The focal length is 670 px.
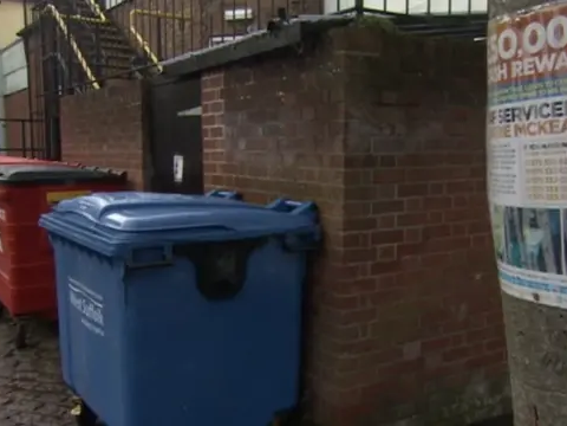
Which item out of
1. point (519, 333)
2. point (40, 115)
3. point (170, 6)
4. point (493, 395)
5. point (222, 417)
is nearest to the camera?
point (519, 333)

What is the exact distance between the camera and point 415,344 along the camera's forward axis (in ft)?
11.9

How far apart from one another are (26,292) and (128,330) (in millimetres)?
2529

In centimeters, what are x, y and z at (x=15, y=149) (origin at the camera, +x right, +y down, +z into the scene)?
(-549, -130, 1388)

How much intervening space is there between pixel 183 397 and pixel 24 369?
2216 mm

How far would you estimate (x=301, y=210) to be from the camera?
3392 mm

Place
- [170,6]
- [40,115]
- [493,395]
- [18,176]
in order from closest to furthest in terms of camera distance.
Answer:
[493,395] → [18,176] → [170,6] → [40,115]

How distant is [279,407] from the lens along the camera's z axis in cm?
337

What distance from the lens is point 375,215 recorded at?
3.38m

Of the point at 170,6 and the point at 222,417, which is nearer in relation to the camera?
the point at 222,417

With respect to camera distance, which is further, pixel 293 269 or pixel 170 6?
pixel 170 6

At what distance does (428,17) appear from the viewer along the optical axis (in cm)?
381

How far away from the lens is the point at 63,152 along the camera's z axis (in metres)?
7.71

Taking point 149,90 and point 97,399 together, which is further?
point 149,90

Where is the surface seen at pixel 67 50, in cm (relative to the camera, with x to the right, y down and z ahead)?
(-283, -213, 887)

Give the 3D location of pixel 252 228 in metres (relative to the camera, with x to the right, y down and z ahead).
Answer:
(-0.14, 0.07, 3.11)

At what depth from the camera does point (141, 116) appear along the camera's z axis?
5593mm

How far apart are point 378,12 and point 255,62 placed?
2.51ft

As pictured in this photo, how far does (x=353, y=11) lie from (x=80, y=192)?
287 cm

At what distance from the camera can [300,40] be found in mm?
3294

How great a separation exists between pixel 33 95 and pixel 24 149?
6.91ft

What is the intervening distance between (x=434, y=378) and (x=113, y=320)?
181 cm

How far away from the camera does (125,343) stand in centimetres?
289
